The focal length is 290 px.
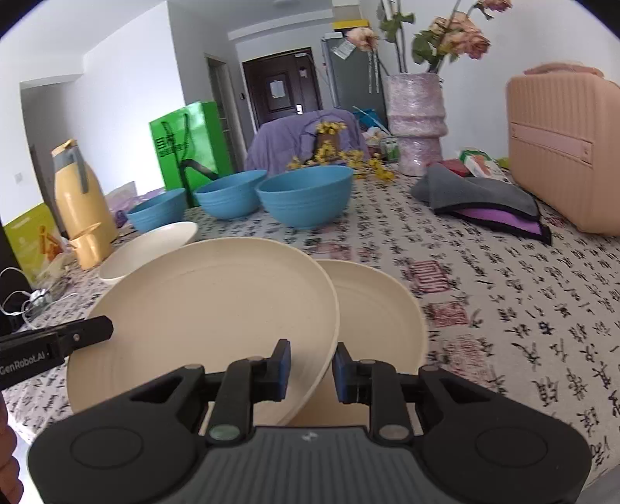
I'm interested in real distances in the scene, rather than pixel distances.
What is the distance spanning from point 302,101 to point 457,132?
151.23 inches

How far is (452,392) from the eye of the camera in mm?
75

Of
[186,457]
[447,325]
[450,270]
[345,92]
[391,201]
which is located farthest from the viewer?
[345,92]

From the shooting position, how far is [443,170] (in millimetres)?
375

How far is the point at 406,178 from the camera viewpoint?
0.574 meters

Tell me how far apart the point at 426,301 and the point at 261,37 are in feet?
17.011

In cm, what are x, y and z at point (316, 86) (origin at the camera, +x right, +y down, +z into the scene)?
(7.9, -313.0, 392.2)

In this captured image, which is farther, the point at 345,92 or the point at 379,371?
the point at 345,92

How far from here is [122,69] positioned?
1979 mm

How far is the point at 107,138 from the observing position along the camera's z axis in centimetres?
242.6

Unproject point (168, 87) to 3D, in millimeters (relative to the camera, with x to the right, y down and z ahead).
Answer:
(-1433, -1938, 2156)

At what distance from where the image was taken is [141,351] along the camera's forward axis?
0.170 m

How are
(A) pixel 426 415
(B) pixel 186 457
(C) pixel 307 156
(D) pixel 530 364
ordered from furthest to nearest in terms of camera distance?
1. (C) pixel 307 156
2. (D) pixel 530 364
3. (A) pixel 426 415
4. (B) pixel 186 457

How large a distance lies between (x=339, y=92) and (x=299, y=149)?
6.577 feet

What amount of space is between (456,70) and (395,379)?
1348 mm

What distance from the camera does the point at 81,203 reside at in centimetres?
52.5

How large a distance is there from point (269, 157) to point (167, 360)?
1.218 m

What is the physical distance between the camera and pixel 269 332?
177mm

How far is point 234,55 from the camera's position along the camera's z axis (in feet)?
11.543

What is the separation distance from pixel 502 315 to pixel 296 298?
0.564 ft

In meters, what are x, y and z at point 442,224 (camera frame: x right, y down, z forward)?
(0.179, -0.076, 0.360)

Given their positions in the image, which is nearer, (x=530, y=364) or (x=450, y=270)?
(x=530, y=364)

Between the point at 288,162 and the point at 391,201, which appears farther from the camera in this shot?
the point at 288,162
